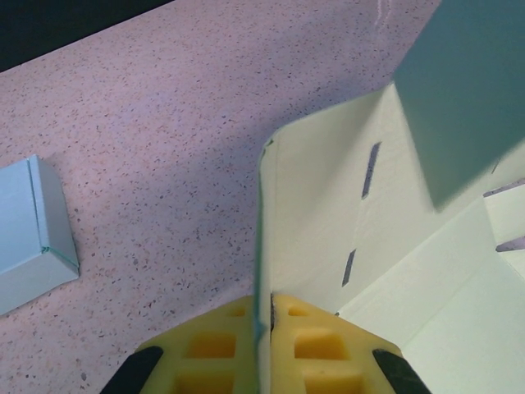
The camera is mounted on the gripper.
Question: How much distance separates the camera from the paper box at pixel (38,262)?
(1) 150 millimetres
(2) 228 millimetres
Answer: 2

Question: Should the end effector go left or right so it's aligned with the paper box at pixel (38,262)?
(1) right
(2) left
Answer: 2

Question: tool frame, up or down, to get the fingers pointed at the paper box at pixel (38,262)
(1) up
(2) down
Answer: 2

